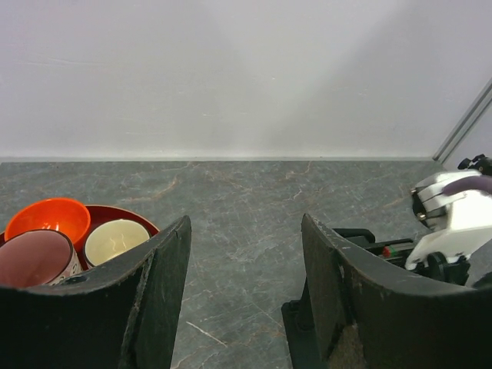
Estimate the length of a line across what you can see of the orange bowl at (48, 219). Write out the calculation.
Physical size ~ 11.1 cm
Edges: (12, 216), (90, 223)
Size in pixels = sqrt((90 - 12)**2 + (223 - 216)**2) = 78 px
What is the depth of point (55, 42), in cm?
51.0
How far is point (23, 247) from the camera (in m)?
0.35
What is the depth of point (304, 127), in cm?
74.6
